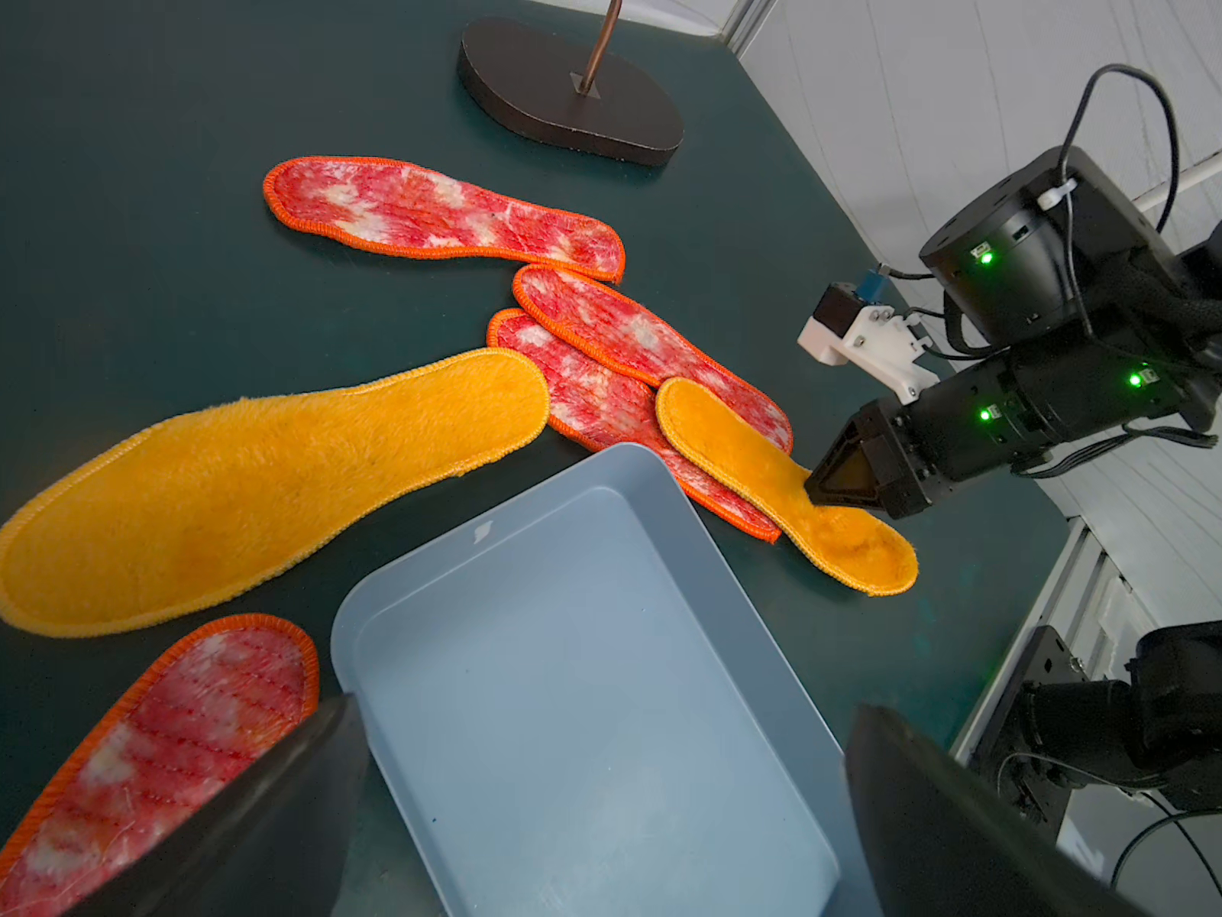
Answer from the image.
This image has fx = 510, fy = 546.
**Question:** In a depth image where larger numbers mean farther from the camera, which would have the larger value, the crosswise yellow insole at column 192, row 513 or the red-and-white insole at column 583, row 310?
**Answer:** the red-and-white insole

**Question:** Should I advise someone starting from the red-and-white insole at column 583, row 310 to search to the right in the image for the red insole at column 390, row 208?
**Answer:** no

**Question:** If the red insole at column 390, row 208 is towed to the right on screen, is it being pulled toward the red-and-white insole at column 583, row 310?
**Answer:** yes

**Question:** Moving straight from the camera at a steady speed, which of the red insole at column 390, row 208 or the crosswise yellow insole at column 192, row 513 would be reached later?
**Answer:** the red insole

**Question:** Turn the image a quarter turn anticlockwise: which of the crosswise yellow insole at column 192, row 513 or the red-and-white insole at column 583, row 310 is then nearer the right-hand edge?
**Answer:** the crosswise yellow insole

